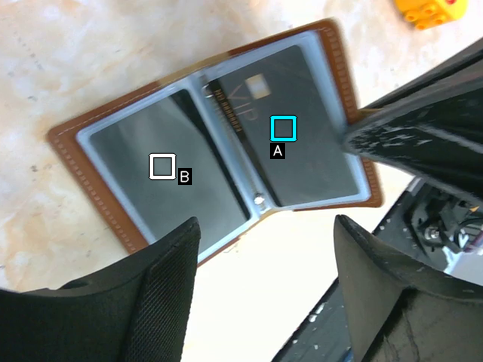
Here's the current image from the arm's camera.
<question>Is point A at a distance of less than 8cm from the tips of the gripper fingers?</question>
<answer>yes</answer>
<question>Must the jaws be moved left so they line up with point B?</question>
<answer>yes</answer>
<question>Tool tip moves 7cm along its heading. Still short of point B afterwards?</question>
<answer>no</answer>
